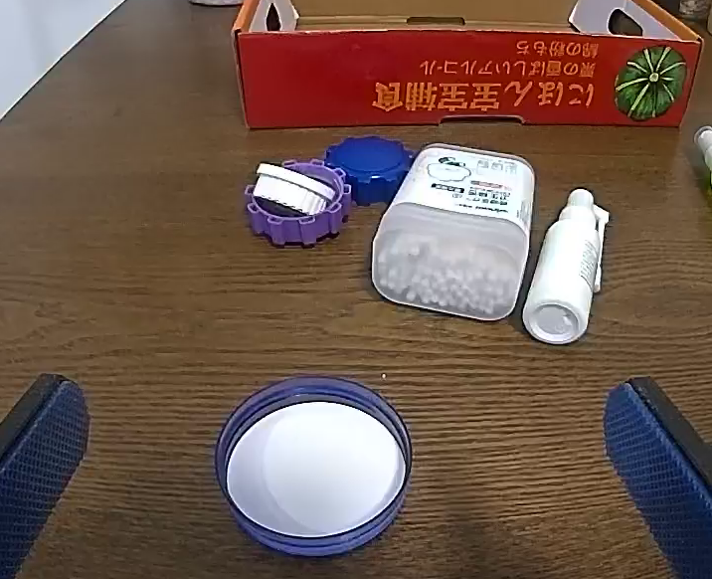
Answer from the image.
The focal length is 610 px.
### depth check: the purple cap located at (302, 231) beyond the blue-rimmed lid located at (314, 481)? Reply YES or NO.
YES

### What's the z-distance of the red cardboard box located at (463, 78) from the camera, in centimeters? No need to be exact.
37cm

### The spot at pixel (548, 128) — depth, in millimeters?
395mm

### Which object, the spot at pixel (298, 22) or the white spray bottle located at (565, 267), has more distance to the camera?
the spot at pixel (298, 22)

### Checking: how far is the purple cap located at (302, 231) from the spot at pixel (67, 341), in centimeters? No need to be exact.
12cm

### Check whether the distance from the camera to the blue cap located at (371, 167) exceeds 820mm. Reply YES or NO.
NO

